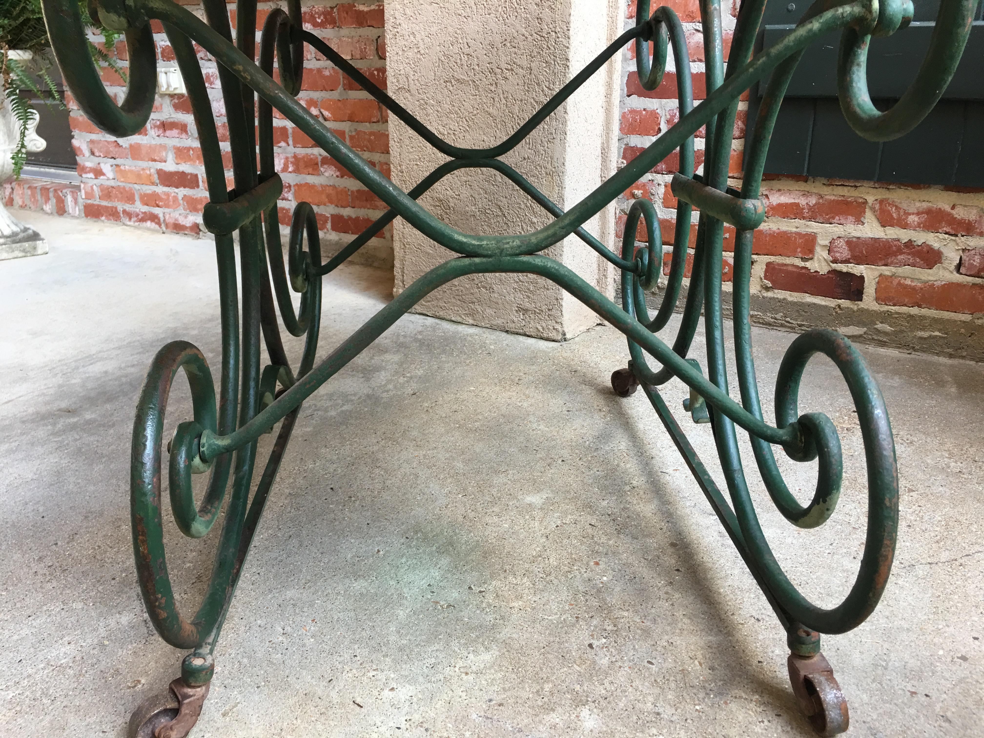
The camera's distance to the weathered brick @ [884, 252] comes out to 1.70 m.
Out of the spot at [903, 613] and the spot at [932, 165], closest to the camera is the spot at [903, 613].
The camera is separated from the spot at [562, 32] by 1.63 m.
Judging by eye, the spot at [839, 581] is 1.18 m from the camera.
